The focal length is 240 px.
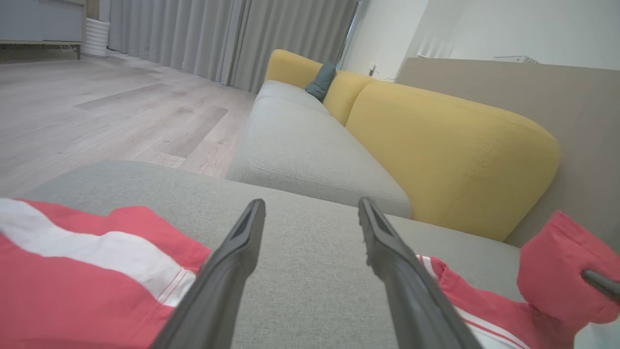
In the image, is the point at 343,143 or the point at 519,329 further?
the point at 343,143

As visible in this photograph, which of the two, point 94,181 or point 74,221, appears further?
point 94,181

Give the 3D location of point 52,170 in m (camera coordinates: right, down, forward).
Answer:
(-0.928, -0.053, 0.804)

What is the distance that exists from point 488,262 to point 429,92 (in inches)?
30.35

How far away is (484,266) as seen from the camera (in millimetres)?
428

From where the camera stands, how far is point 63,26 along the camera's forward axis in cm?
184.6

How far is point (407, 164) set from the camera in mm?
885

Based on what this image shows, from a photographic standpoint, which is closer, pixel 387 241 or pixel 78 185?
pixel 387 241

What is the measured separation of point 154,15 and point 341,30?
2453 mm

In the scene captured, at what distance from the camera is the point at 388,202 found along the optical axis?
0.701m

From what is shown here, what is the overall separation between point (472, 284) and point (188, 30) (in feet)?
12.782

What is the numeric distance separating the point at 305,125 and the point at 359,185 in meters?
0.443

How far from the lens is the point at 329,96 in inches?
87.30

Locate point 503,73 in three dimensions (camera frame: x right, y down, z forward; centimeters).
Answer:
(79.7, -46.0, 94.5)

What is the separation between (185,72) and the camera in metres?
3.186

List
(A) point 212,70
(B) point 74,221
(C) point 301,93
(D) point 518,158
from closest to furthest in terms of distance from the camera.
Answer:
(B) point 74,221 < (D) point 518,158 < (C) point 301,93 < (A) point 212,70

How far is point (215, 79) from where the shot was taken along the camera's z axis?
3.336 metres

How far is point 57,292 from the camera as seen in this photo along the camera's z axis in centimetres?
14.8

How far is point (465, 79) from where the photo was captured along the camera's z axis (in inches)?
44.96

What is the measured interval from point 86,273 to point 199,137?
145.0 cm

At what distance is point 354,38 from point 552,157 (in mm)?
2998

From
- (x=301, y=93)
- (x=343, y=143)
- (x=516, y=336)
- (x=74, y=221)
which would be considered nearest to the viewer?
(x=74, y=221)

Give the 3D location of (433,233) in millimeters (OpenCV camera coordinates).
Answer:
(258, 102, 494)
